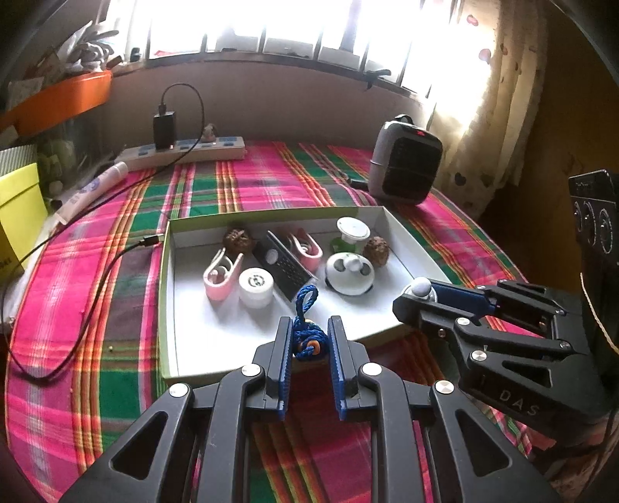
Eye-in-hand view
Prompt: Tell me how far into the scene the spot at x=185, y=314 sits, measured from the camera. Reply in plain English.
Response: Relative to the camera, the spot at x=185, y=314 sits at a depth of 16.6 cm.

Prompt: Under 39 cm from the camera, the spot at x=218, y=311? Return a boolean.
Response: true

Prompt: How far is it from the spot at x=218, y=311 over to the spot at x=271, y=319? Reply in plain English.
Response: The Euclidean distance from the spot at x=218, y=311 to the spot at x=271, y=319 measures 4.2 cm.

